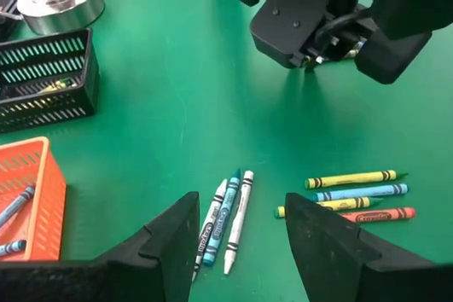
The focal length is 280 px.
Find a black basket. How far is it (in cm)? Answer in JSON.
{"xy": [23, 85], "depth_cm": 36.2}
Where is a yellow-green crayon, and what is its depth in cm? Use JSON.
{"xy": [385, 175], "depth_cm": 24.5}
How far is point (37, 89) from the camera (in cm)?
35.7
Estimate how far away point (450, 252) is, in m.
0.21
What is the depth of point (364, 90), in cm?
31.0
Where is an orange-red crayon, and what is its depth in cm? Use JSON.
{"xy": [398, 213], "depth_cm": 22.6}
